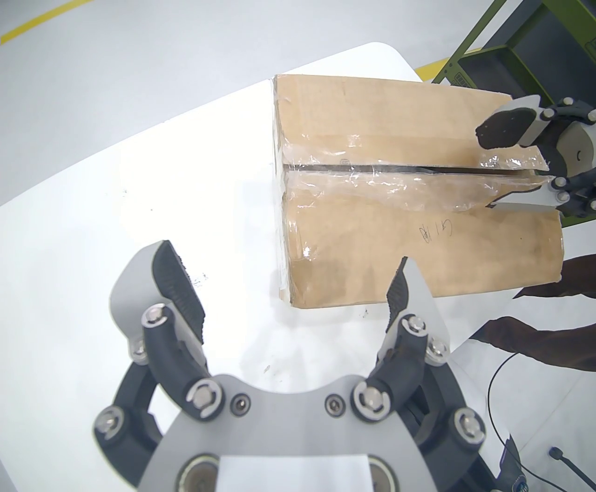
- the spot at pixel (x=352, y=201) camera depth: 0.20 metres.
- depth of the spot at pixel (x=202, y=159): 0.37 metres.
- the spot at pixel (x=92, y=320) z-depth: 0.31 metres.
- sensor-to-spot at pixel (x=502, y=431) distance: 0.62 metres.
- sensor-to-spot at pixel (x=193, y=63) distance: 1.10 metres.
- nearest to cam (the spot at pixel (x=450, y=191)|the spot at pixel (x=293, y=412)): The spot at pixel (x=293, y=412).
